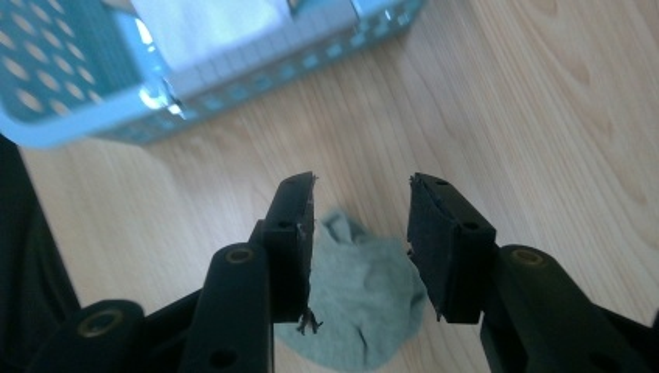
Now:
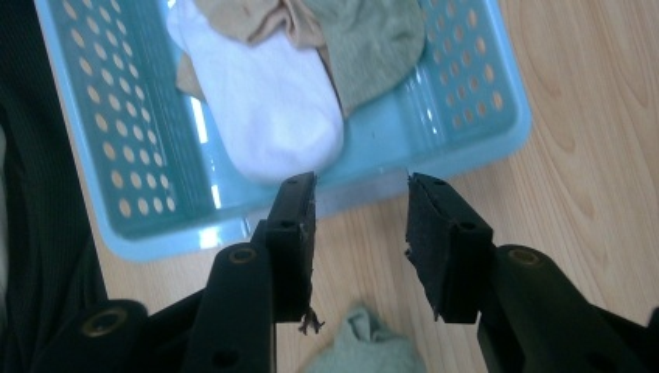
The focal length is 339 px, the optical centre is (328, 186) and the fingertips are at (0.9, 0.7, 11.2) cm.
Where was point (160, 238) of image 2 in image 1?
[73, 115]
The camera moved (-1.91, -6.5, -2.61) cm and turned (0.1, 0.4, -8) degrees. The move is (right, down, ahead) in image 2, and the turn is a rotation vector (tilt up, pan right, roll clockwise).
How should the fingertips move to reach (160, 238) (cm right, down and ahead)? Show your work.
Same point in image 1: (73, 115)
Lens distortion: small
Without the rotation = (73, 115) rotated by (-0.1, -0.4, 8) degrees = (82, 80)
Disparity in y = 80 − 238 = -158 px
Pixels from centre = 80 − 186 = -106 px
Depth = (focal length × move down − pixels from centre × move ahead) / disparity = (339 × (-6.5) − (-106) × (-2.61)) / (-158) = (-2203.5 − 276.66) / (-158) = -2480.16 / (-158) = 15.7 cm
Right of the camera = (x − centre x) × depth / focal length = (160 − 328) × 15.7 / 339 = -7.8 cm
Down from the camera = (y − centre y) × depth / focal length = (238 − 186) × 15.7 / 339 = 2.4 cm
Offset = (right, down, depth) − fingertips = (-7.8, 2.4, 15.7) − (0.9, 0.7, 11.2) = (-8.7, 1.7, 4.5) cm
Between the fingers? no
